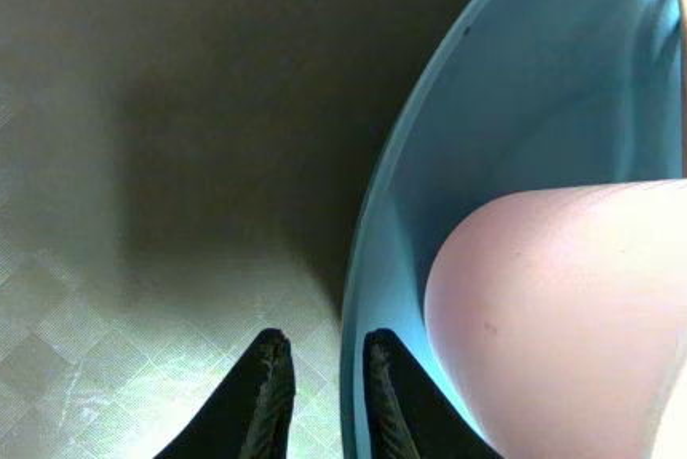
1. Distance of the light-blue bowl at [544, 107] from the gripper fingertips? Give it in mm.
83
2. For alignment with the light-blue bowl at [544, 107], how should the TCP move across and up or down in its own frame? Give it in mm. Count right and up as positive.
56, 29
